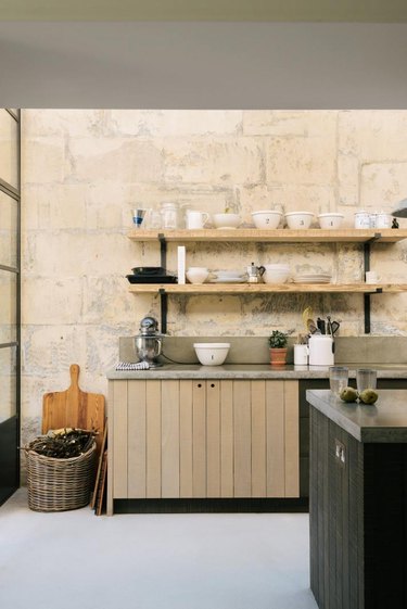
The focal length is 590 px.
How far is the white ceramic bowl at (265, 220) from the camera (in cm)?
434.4
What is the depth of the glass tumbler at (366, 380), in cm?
243.9
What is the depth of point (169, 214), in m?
4.39
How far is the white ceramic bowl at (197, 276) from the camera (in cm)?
430.9
